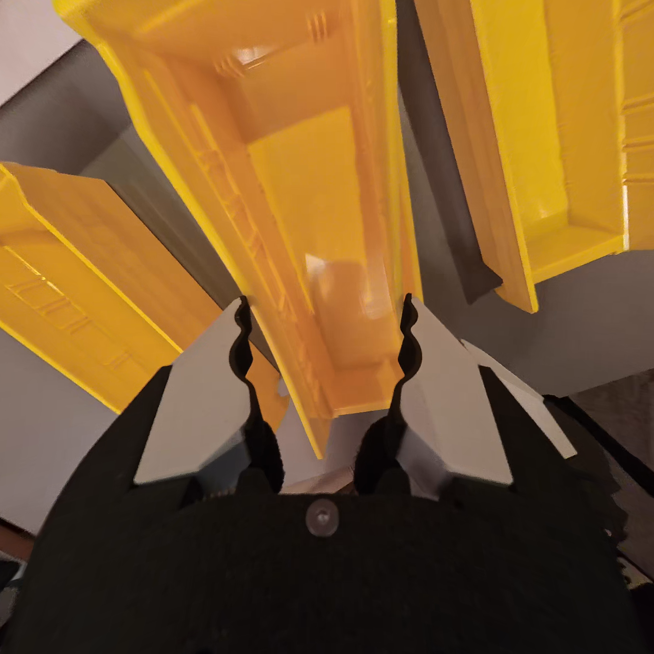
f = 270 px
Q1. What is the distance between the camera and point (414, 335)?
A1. 104 millimeters.

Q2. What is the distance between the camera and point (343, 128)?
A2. 188 millimeters.

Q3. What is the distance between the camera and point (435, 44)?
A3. 185 millimeters.

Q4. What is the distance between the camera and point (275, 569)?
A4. 44 millimeters.

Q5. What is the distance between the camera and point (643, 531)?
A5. 1562 millimeters.

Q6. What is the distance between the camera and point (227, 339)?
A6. 101 millimeters.

